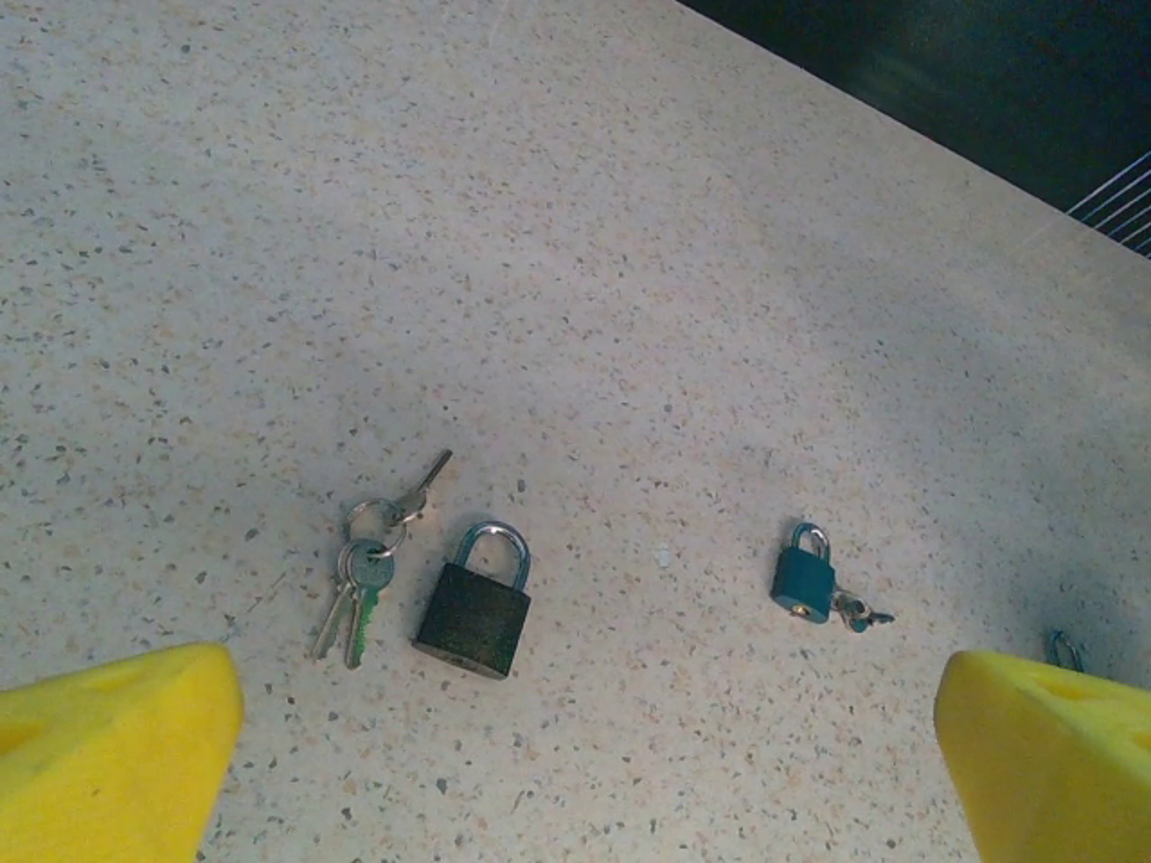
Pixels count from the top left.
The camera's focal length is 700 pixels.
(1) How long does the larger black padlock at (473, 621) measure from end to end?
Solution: About 2.0 inches
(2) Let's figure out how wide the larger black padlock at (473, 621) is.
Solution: About 1.2 inches
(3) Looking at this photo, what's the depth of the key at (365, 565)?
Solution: About 8.9 inches
